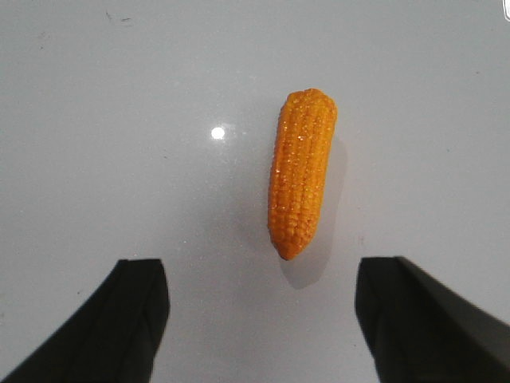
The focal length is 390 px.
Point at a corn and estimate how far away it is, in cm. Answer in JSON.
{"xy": [307, 120], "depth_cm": 30.0}
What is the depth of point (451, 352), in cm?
7.4
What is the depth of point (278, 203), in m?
0.283
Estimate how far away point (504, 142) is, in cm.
32.4
